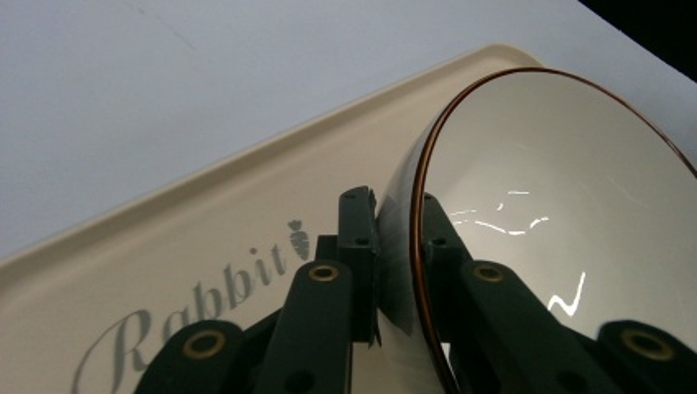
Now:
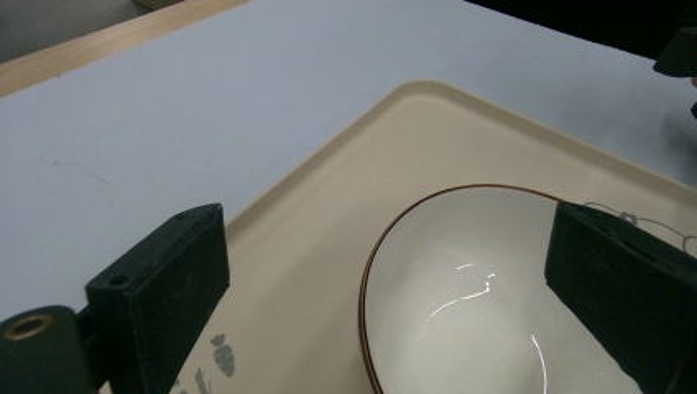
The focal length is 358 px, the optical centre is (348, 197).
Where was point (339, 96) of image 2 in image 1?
[425, 36]
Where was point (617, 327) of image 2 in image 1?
on the gripper
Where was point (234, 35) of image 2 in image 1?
out of view
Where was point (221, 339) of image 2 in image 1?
[298, 224]
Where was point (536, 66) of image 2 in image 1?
[609, 68]
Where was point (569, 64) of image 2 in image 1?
[639, 76]
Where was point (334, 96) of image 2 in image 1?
[420, 35]
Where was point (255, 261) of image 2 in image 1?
[334, 165]
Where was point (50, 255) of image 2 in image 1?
[134, 101]
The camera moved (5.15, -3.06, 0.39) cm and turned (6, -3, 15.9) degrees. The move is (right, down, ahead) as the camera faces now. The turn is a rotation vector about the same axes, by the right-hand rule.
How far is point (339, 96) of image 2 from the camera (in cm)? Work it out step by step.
In image 1: (425, 36)
Lens distortion: small
Without the rotation = (425, 36) rotated by (-6, 3, -15.9) degrees = (400, 61)
Disparity in x = 400 - 339 = 61 px
Pixels from centre = 400 - 348 = 52 px
Depth = (focal length * move right - pixels from centre * move ahead) / disparity = (358 * 5.15 - 52 * 0.39) / 61 = (1843.7 - 20.28) / 61 = 1823.42 / 61 = 29.9 cm
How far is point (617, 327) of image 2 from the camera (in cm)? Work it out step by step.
In image 1: it moves with the camera, so can't triangulate
Depth ≈ 7.5 cm
